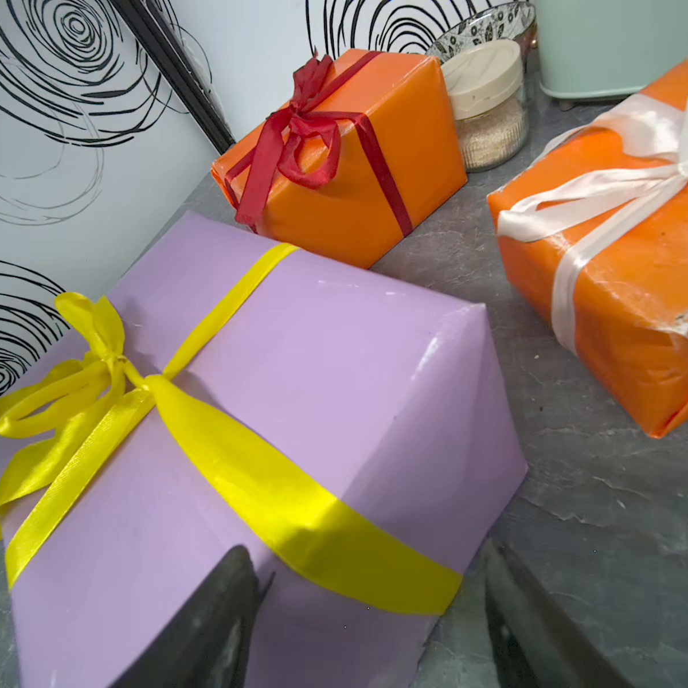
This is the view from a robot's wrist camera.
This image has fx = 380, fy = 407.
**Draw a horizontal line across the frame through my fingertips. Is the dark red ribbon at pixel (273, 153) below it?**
No.

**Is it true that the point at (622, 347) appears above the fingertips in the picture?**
Yes.

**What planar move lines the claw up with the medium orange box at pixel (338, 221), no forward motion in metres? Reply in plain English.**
Adjust 0.026 m left and 0.030 m up.

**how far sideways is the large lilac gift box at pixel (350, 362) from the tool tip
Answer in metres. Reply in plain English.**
0.006 m left to line up with the large lilac gift box at pixel (350, 362).

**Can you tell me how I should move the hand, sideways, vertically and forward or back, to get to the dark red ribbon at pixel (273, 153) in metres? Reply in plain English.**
Approximately 0.074 m left, 0.077 m up and 0.259 m forward.

